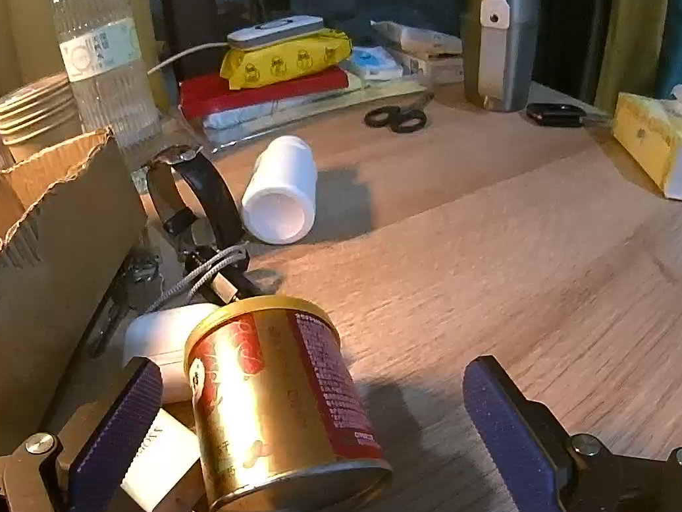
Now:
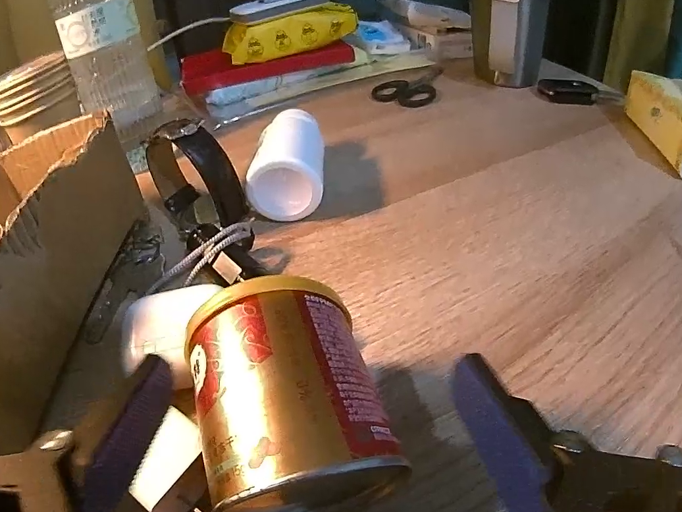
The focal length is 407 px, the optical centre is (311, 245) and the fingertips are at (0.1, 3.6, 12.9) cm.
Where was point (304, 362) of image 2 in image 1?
[294, 374]
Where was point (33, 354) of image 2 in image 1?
[33, 365]
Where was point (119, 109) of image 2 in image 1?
[120, 130]
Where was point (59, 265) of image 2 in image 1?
[59, 279]
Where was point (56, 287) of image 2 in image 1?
[56, 301]
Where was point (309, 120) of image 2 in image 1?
[302, 147]
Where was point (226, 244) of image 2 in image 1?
[223, 266]
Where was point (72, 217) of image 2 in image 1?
[73, 232]
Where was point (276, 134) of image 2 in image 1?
[270, 160]
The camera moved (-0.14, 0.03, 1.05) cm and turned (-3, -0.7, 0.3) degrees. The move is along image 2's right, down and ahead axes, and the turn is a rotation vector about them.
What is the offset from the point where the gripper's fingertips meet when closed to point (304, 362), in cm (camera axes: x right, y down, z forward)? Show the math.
Match in image 1: (294, 374)
Lens distortion: too large to triangulate
Depth: about 9.9 cm
Right of the camera = (x - centre x) * depth / focal length = (304 - 311) * 9.9 / 407 = -0.2 cm
Down from the camera = (y - centre y) * depth / focal length = (362 - 245) * 9.9 / 407 = 2.8 cm
Offset = (right, down, depth) - fingertips = (-0.2, 2.8, 9.9) - (0.1, 3.6, 12.9) = (-0.3, -0.8, -3.0) cm
Is that point where the fingertips would close? maybe
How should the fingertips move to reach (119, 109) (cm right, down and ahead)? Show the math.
Match in image 1: (120, 130)
Lens distortion: too large to triangulate
Depth: about 27.1 cm
Right of the camera: about -14.5 cm
Down from the camera: about -10.3 cm
Offset = (right, down, depth) - fingertips = (-14.5, -10.3, 27.1) - (0.1, 3.6, 12.9) = (-14.6, -13.9, 14.2) cm
Is that point where the fingertips would close? no
